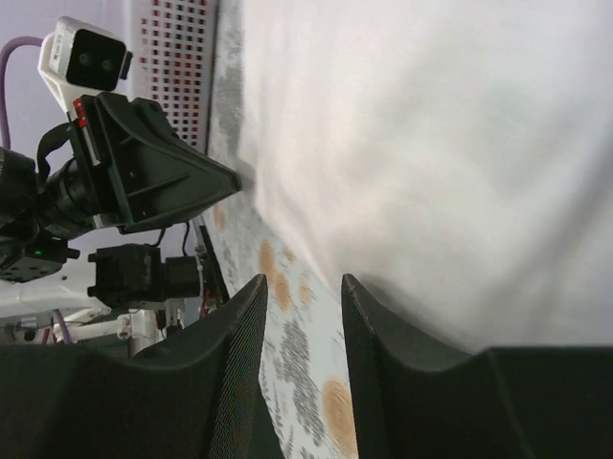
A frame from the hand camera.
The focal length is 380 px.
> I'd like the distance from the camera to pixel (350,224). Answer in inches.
approx. 6.3 inches
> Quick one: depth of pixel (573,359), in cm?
approx. 3.3 centimeters
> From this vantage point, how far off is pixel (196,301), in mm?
approx. 642 millimeters
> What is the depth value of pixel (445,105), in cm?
approx. 10.9 centimeters
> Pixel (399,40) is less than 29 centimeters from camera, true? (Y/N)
Y
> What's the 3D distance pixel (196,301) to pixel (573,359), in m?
approx. 0.653 meters
